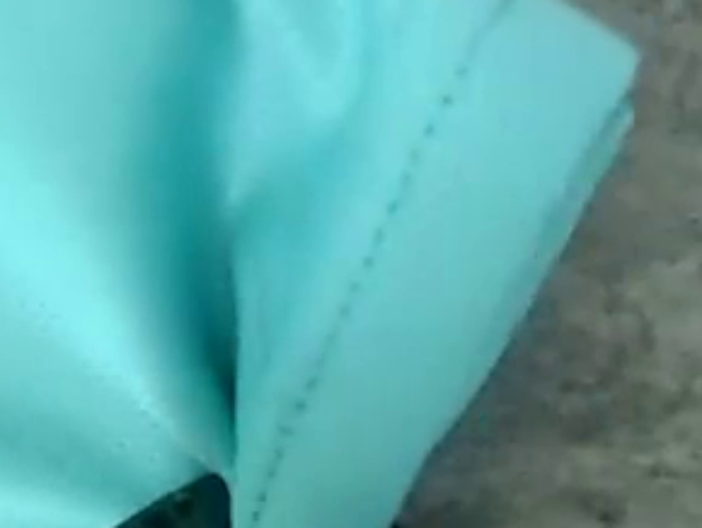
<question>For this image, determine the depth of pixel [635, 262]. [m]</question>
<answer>approximately 0.109 meters</answer>
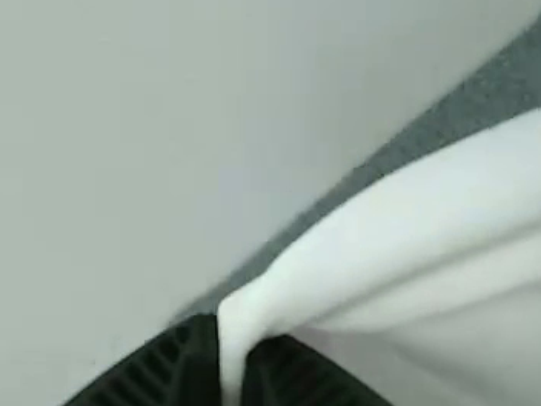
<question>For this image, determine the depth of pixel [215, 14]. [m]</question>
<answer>approximately 0.484 meters</answer>
